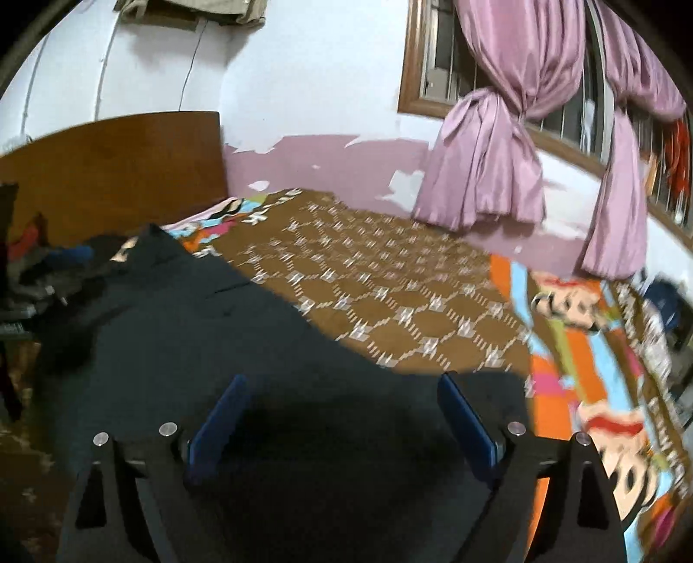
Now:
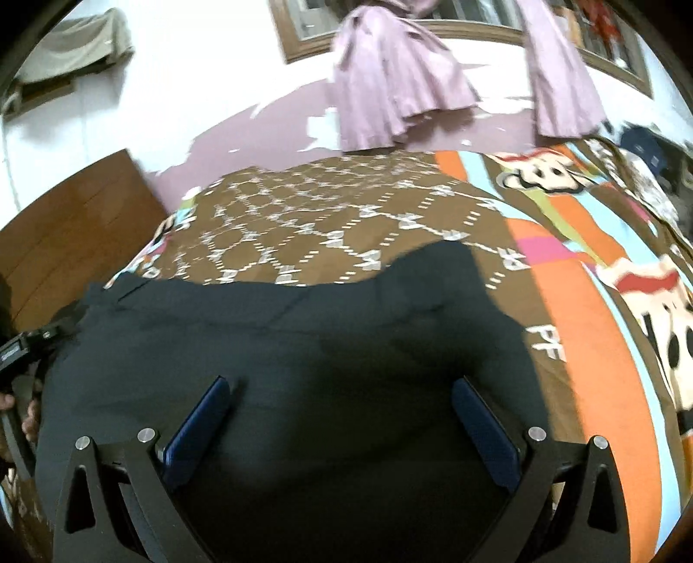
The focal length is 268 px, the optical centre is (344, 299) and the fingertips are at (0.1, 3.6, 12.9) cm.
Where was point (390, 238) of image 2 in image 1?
[446, 337]
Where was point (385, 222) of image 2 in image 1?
[448, 322]
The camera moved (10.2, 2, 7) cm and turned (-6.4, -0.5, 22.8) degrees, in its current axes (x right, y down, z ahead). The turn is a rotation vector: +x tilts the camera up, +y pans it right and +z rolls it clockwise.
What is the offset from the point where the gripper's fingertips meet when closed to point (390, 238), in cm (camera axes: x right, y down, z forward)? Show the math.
Match in image 1: (446, 337)
Lens distortion: too large to triangulate
Depth ≈ 29.1 cm
Right of the camera ≈ 5.1 cm
Down from the camera ≈ -6.9 cm
Offset = (right, down, depth) - fingertips = (5.1, -6.9, 29.1) - (0.1, 3.6, 12.9) = (5.0, -10.5, 16.2) cm
Would closing now pinch that exact spot? no
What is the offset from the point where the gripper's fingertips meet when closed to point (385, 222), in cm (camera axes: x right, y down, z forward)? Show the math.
Match in image 1: (448, 322)
Lens distortion: too large to triangulate
Depth ≈ 31.1 cm
Right of the camera ≈ 4.9 cm
Down from the camera ≈ -9.3 cm
Offset = (right, down, depth) - fingertips = (4.9, -9.3, 31.1) - (0.1, 3.6, 12.9) = (4.8, -12.9, 18.2) cm
Would closing now pinch that exact spot? no
